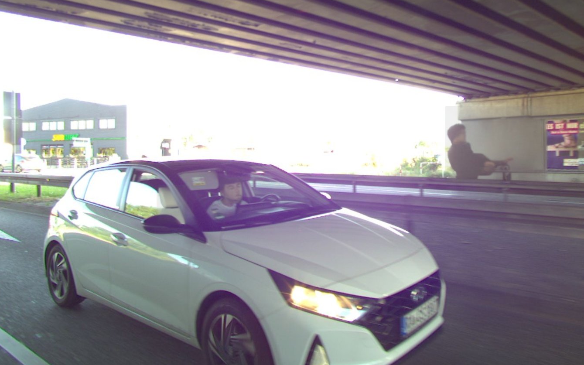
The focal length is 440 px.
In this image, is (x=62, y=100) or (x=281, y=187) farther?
(x=62, y=100)

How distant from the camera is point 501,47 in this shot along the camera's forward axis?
14582mm

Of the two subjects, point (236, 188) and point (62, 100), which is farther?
point (62, 100)

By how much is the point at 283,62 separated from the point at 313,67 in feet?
5.13

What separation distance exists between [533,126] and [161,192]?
23373mm

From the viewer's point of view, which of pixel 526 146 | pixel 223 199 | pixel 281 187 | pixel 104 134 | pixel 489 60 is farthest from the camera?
pixel 104 134

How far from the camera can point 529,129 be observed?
22726 millimetres

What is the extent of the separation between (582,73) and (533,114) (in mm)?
2855

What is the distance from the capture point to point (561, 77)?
71.1ft

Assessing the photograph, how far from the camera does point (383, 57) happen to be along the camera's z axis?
15.9 m

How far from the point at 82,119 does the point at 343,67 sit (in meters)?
45.6

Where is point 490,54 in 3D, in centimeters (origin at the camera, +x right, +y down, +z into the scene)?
(776, -487, 1665)

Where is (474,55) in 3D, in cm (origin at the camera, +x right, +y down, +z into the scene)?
(662, -448, 1542)

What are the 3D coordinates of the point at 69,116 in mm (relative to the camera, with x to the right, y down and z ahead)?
(-27683, -8031, 53984)

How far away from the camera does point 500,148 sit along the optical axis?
2373 cm

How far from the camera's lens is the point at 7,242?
7.74 meters

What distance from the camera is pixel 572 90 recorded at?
21.6m

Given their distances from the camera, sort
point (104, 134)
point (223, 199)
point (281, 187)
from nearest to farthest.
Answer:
1. point (281, 187)
2. point (223, 199)
3. point (104, 134)

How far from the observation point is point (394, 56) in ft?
51.6

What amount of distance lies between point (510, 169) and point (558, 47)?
9.10 meters

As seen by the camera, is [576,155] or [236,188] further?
[576,155]

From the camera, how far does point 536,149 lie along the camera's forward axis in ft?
74.0

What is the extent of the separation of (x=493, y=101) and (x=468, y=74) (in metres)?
5.80
